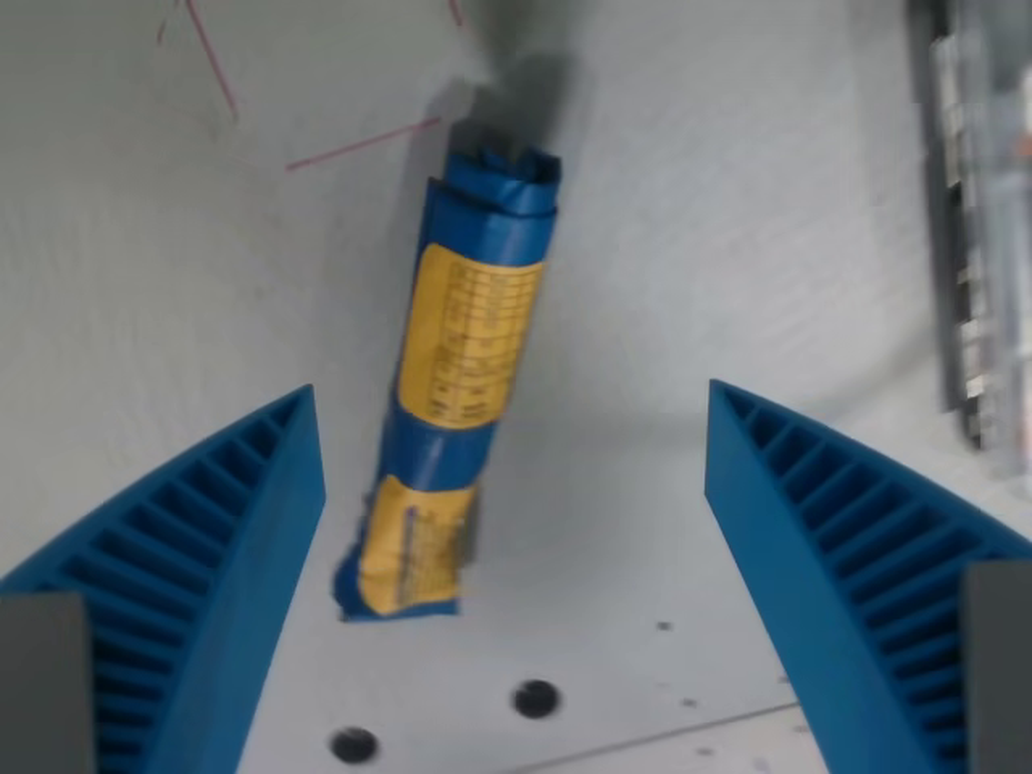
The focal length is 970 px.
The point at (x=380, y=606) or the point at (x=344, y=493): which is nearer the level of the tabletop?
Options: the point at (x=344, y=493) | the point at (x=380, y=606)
the point at (x=344, y=493)
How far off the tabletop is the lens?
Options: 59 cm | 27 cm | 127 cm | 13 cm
27 cm
